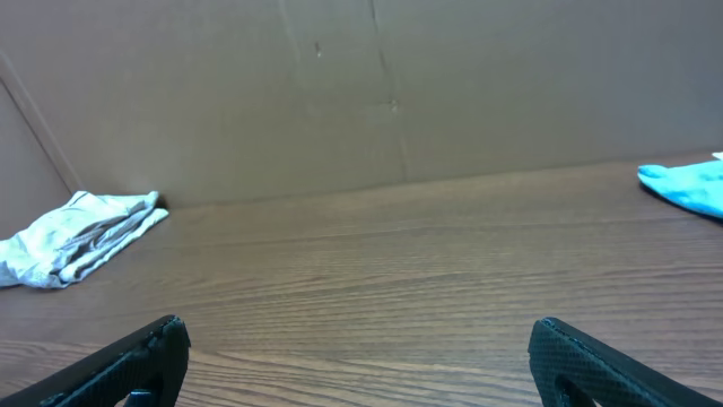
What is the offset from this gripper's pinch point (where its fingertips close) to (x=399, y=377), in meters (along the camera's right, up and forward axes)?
(0.034, -0.109, 0.205)

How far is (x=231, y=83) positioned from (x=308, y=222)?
0.948 feet

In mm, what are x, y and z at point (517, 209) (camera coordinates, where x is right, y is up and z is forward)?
(213, -10, 488)

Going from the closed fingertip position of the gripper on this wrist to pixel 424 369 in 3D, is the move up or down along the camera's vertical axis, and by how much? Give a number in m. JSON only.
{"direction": "down", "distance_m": 0.103}

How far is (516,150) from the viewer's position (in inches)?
22.64

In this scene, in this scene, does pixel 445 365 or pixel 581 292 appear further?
pixel 581 292

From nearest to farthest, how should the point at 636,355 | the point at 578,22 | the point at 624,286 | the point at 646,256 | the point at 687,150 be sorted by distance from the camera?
the point at 636,355 < the point at 624,286 < the point at 646,256 < the point at 578,22 < the point at 687,150

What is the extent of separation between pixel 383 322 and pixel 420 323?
0.121 feet

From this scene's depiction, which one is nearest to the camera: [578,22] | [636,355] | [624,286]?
[636,355]

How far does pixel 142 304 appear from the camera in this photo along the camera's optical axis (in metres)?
0.495

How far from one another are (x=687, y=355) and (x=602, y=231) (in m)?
0.170

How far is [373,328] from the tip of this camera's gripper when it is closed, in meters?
0.276

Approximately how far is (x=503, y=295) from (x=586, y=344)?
11.86 inches

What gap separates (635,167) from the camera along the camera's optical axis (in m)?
0.512

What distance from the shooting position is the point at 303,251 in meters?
0.522

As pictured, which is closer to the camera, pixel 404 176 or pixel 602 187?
pixel 602 187

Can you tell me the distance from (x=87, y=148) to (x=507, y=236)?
0.904 m

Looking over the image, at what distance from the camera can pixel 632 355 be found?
26.8cm

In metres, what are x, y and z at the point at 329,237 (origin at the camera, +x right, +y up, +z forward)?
(-0.042, -0.053, 0.540)

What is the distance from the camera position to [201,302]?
18.37 inches

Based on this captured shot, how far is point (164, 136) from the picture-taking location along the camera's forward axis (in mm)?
747

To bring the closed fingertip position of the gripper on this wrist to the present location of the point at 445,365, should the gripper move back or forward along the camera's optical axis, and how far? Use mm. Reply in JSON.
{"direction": "forward", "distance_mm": 204}

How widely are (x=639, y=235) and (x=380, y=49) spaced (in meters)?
0.417

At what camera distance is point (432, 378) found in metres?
0.292

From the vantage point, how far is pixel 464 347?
310mm

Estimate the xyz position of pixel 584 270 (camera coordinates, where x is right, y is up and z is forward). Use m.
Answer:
(0.223, -0.068, 0.358)

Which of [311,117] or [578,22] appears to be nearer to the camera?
[578,22]
